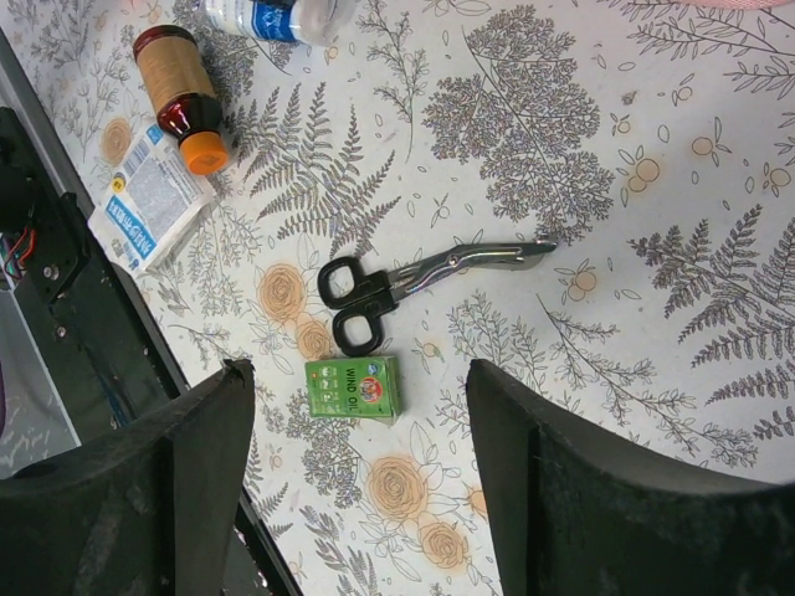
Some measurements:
Operator: State whether the white bottle appears left or right of the gripper.
A) left B) right
Robot: A)
Operator: State whether the white gauze packet appears left or right of the gripper.
A) left B) right
Robot: A)
Operator: State whether the scissors appears left or right of the gripper.
A) left B) right
Robot: B)
Operator: How far does the arm still need to advance before the fingertips are even with the white gauze packet?
A) 23.6 cm B) 12.4 cm
Robot: A)
